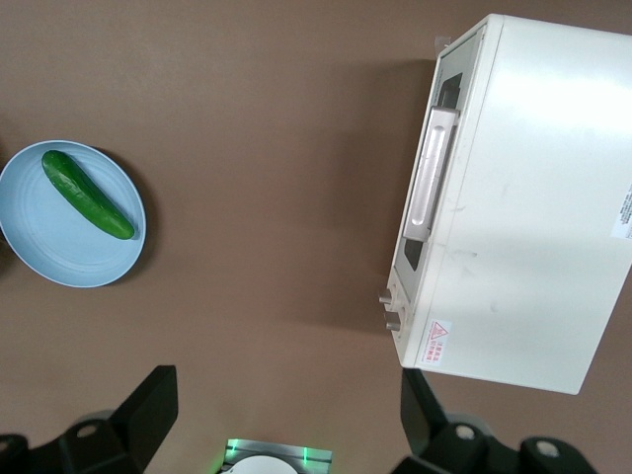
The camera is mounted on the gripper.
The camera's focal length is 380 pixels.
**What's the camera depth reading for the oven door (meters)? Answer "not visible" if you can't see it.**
about 0.374 m

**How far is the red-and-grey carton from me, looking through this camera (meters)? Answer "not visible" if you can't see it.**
not visible

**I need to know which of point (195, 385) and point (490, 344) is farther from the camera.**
point (195, 385)

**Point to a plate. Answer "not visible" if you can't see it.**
(39, 248)

